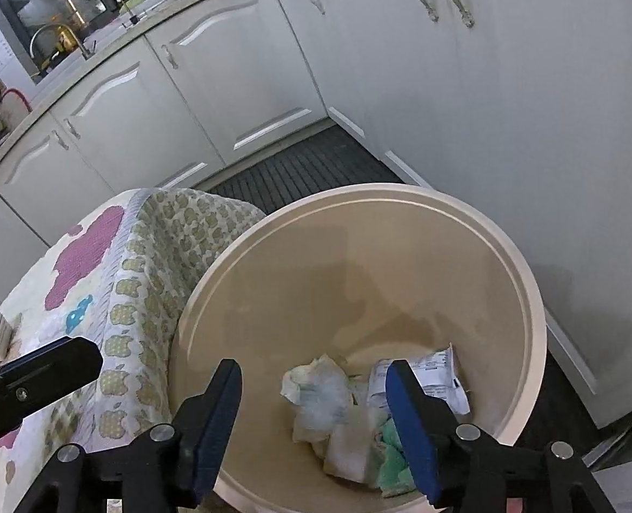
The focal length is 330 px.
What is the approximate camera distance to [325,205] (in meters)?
0.298

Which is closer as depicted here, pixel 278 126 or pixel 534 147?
pixel 534 147

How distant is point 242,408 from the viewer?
0.926 feet

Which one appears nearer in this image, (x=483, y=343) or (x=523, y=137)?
(x=483, y=343)

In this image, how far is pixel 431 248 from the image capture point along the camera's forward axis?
281mm

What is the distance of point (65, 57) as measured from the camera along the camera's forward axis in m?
1.109

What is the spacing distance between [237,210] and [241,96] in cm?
87.7

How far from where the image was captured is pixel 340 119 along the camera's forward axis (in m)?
1.133

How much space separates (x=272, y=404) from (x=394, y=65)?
601mm

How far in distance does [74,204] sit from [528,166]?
1526mm

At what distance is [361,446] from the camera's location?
12.64 inches

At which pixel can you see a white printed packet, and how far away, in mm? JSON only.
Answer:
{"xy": [432, 376], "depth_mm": 341}

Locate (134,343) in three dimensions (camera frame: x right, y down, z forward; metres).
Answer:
(-0.112, 0.052, 0.180)

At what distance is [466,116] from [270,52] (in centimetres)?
91.2

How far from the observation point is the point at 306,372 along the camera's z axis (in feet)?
1.228

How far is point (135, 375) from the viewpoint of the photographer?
16.3 cm

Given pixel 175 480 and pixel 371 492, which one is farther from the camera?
pixel 371 492

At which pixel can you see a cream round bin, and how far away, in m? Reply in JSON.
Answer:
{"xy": [533, 311], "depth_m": 0.163}

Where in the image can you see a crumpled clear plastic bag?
[316, 403]

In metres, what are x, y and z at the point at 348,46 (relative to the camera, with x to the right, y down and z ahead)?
(0.081, -0.509, 0.687)

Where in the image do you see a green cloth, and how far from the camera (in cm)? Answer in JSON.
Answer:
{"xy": [393, 463], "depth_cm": 27.5}
